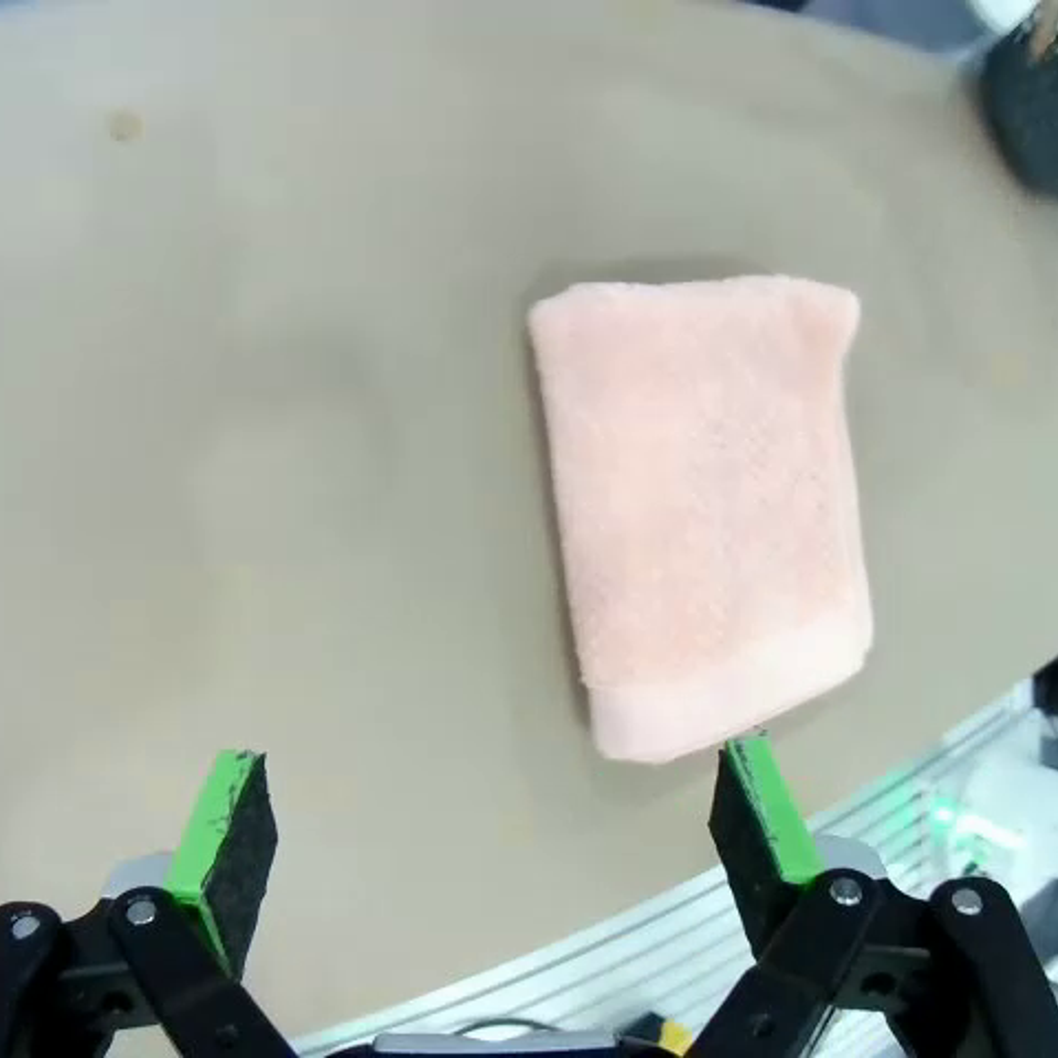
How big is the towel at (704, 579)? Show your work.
True span ≈ 24.0 cm
Opposite edges: (692, 282), (712, 743)
Span in pixels = √((712 - 692)² + (743 - 282)²) = 461 px
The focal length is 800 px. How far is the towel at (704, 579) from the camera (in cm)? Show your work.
Depth = focal length × true span / span in pixels = 800 × 24.0 / 461 = 41.6 cm
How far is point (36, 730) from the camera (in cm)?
33.2
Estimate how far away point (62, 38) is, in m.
0.332
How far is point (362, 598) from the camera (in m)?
0.395
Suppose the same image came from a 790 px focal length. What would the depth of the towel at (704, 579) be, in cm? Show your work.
Depth = focal length × true span / span in pixels = 790 × 24.0 / 461 = 41.1 cm
